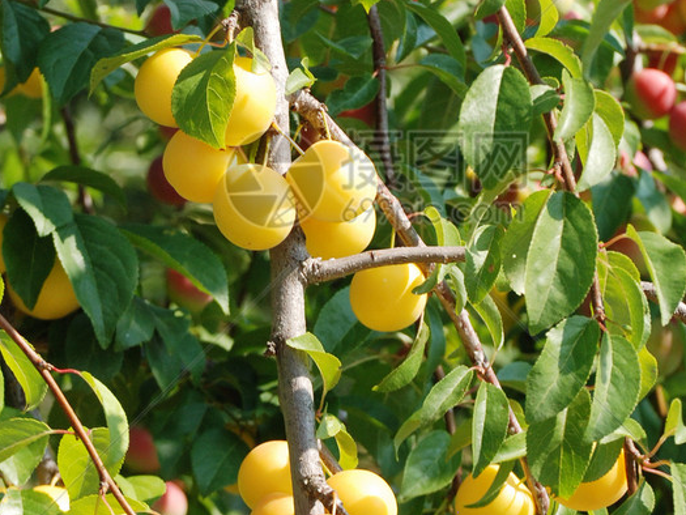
the twig at (375,262) physical width:
7 millimetres
the twig at (375,262) real-world length:
56 millimetres
the cluster of yellow plums at (275,195) end-to-end length:
126 millimetres
